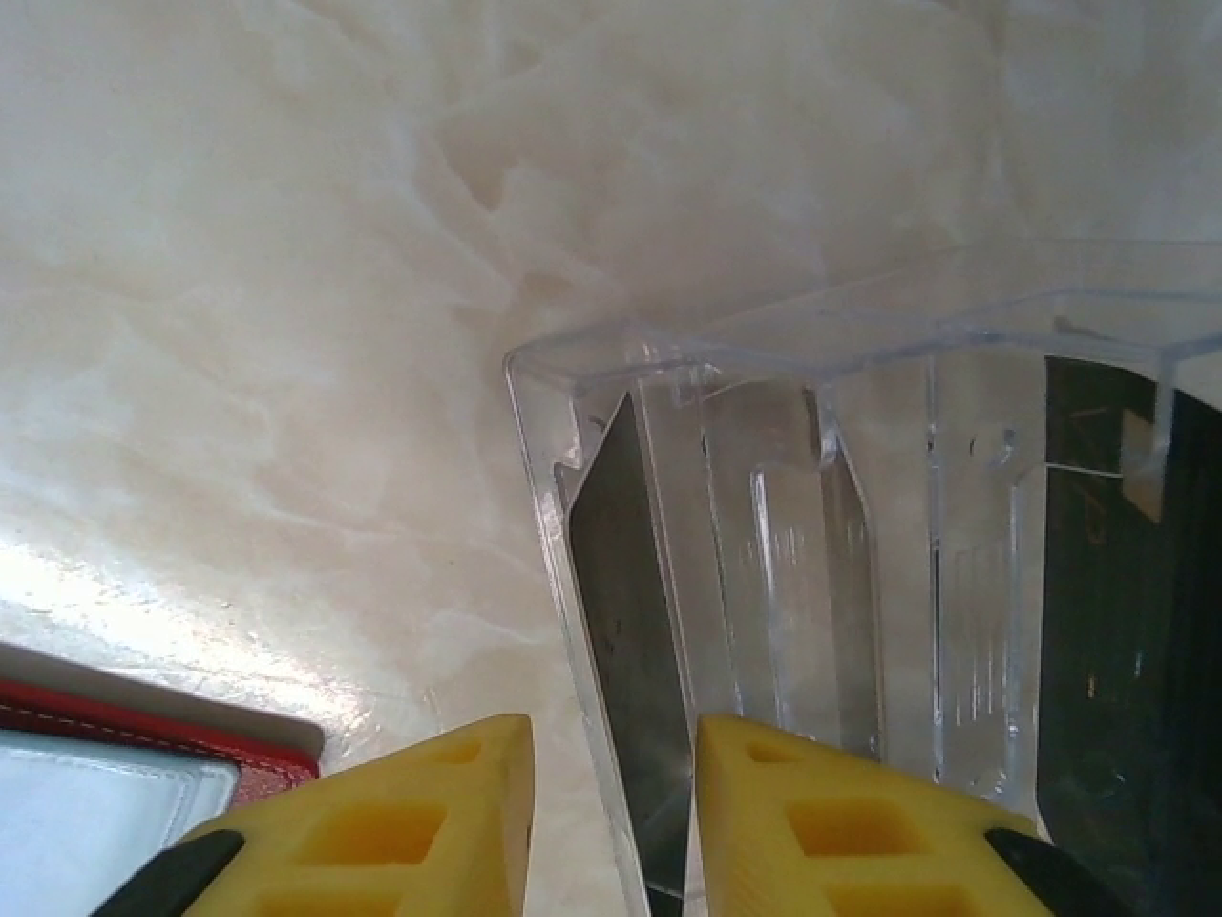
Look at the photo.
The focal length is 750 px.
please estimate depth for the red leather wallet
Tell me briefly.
From the viewpoint of this photo, the red leather wallet is 13.4 cm away.
